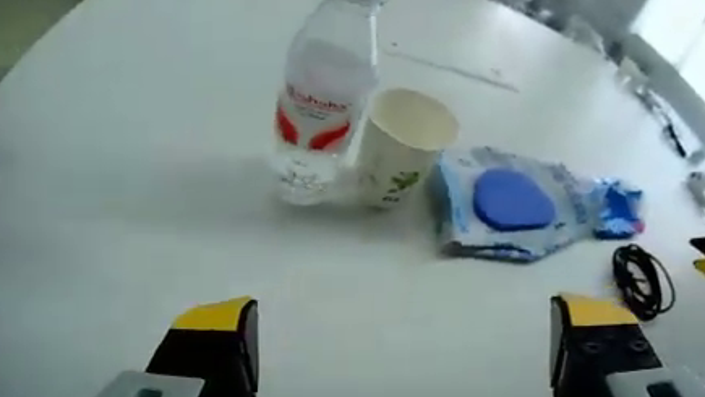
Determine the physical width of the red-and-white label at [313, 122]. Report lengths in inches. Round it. Approximately 2 in.
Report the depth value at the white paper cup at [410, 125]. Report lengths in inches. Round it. Approximately 11 in.
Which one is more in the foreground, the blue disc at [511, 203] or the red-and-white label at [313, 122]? The red-and-white label.
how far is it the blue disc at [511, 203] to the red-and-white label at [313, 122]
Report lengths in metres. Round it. Approximately 0.22 m.
